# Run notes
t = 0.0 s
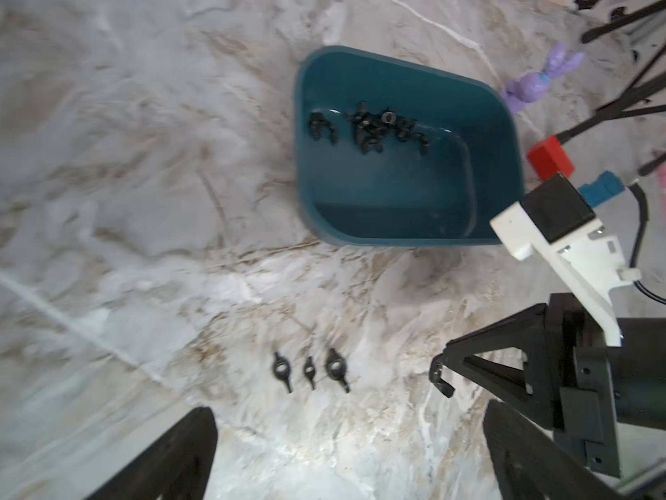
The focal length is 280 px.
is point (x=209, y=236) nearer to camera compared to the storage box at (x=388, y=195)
yes
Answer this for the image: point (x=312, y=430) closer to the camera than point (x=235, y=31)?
yes
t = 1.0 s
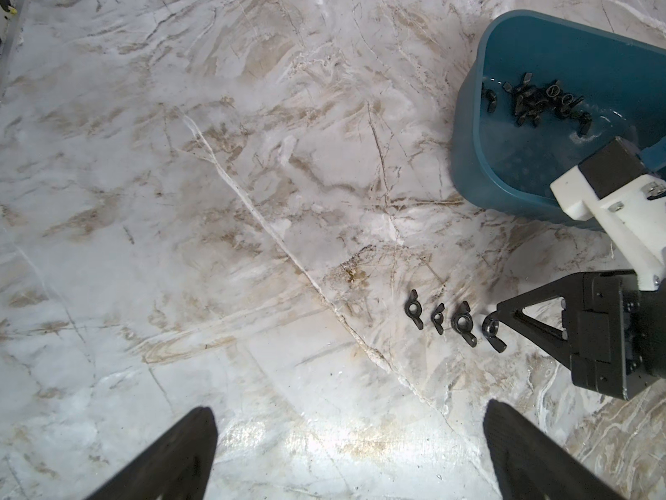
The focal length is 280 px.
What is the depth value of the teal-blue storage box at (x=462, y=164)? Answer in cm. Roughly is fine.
25 cm
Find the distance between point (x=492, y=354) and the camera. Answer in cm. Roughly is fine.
26 cm
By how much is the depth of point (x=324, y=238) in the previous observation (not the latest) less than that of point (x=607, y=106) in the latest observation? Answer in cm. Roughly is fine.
5 cm
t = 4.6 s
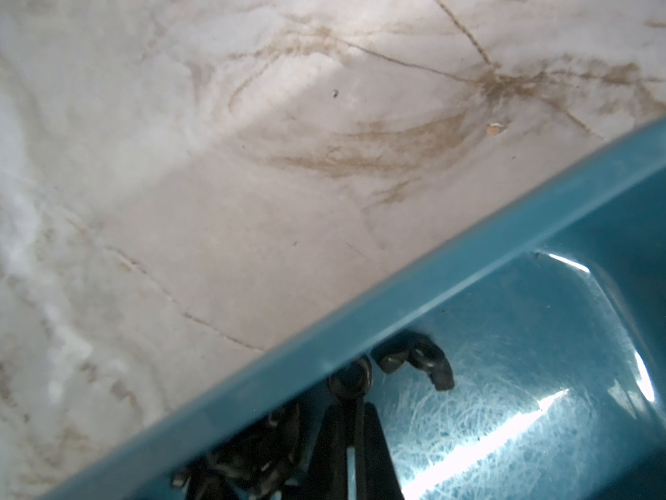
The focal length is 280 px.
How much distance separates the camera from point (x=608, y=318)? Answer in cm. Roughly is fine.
9 cm
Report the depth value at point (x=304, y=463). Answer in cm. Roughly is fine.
10 cm
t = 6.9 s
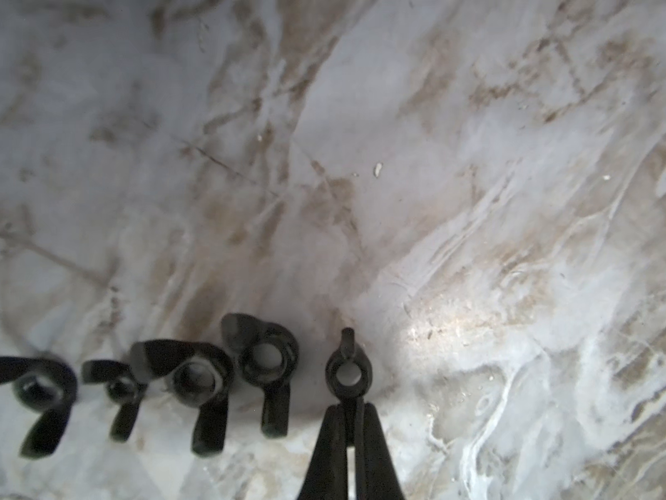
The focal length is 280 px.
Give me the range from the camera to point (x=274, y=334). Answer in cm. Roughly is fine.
9 cm
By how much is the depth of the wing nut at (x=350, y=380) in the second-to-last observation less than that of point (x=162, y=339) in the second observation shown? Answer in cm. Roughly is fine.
16 cm
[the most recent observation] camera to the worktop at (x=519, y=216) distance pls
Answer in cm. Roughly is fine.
9 cm
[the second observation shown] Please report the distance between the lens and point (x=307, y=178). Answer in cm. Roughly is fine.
28 cm
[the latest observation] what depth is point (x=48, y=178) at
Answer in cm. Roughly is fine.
8 cm
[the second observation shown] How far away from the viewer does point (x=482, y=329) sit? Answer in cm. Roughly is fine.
26 cm
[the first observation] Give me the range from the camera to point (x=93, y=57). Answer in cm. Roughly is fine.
25 cm
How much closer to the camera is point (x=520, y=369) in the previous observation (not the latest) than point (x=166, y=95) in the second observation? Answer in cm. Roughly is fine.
19 cm
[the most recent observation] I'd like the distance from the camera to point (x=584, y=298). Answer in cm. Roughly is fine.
9 cm
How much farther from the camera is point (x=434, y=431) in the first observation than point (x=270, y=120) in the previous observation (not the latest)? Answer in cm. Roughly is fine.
18 cm
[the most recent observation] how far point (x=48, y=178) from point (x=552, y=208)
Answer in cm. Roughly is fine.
15 cm
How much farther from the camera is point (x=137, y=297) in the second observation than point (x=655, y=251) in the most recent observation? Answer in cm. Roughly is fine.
16 cm
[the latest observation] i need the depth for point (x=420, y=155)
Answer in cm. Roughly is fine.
8 cm
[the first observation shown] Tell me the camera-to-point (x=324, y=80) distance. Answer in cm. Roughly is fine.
26 cm
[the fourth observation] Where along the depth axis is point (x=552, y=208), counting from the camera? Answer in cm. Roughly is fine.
9 cm
